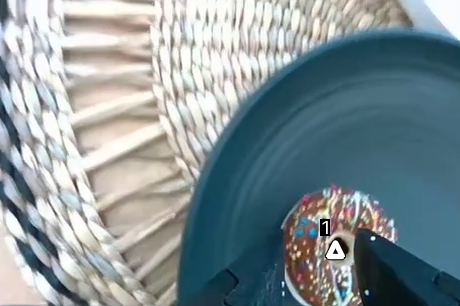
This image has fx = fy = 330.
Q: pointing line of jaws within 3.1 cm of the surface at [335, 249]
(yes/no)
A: yes
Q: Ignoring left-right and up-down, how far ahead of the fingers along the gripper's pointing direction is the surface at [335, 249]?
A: 1.7 cm
